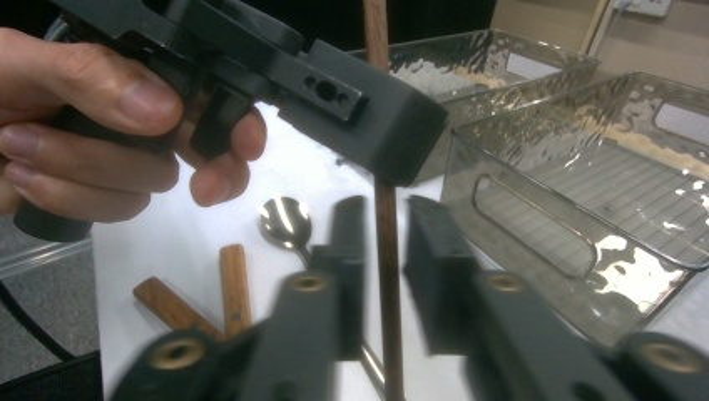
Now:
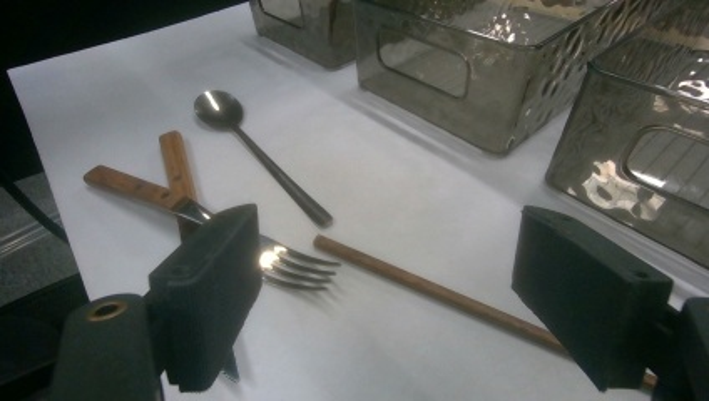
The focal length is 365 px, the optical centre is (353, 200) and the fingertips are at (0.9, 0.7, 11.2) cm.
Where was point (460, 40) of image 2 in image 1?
[585, 224]
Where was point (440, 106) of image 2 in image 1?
[541, 272]
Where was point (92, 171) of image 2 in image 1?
[144, 284]
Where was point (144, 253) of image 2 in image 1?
out of view
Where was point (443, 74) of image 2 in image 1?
[556, 247]
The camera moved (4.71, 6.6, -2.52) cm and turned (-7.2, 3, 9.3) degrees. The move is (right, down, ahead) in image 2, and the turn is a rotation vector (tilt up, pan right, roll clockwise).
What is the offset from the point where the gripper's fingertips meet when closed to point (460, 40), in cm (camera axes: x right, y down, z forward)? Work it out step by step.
Match in image 1: (585, 224)
Lens distortion: small
Without the rotation = (585, 224) rotated by (7.2, -3, -9.3) degrees = (557, 143)
Disparity in y = 143 - 40 = 103 px
Pixels from centre = 143 - 200 = -57 px
Depth = (focal length * move down - pixels from centre * move ahead) / disparity = (365 * 6.6 - (-57) * (-2.52)) / 103 = (2409 - 143.64) / 103 = 2265.36 / 103 = 22.0 cm
Right of the camera = (x - centre x) * depth / focal length = (460 - 353) * 22.0 / 365 = 6.4 cm
Down from the camera = (y - centre y) * depth / focal length = (40 - 200) * 22.0 / 365 = -9.6 cm
Offset = (right, down, depth) - fingertips = (6.4, -9.6, 22.0) - (0.9, 0.7, 11.2) = (5.5, -10.3, 10.8) cm
Would the fingertips close on that exact spot? no
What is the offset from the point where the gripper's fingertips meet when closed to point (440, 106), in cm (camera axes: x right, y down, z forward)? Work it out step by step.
Match in image 1: (541, 272)
Lens distortion: small
Without the rotation = (541, 272) rotated by (7.2, -3, -9.3) degrees = (521, 196)
Disparity in y = 196 - 106 = 90 px
Pixels from centre = 196 - 200 = -4 px
Depth = (focal length * move down - pixels from centre * move ahead) / disparity = (365 * 6.6 - (-4) * (-2.52)) / 90 = (2409 - 10.08) / 90 = 2398.92 / 90 = 26.7 cm
Right of the camera = (x - centre x) * depth / focal length = (440 - 353) * 26.7 / 365 = 6.4 cm
Down from the camera = (y - centre y) * depth / focal length = (106 - 200) * 26.7 / 365 = -6.9 cm
Offset = (right, down, depth) - fingertips = (6.4, -6.9, 26.7) - (0.9, 0.7, 11.2) = (5.5, -7.6, 15.5) cm
Would the fingertips close on that exact spot? no
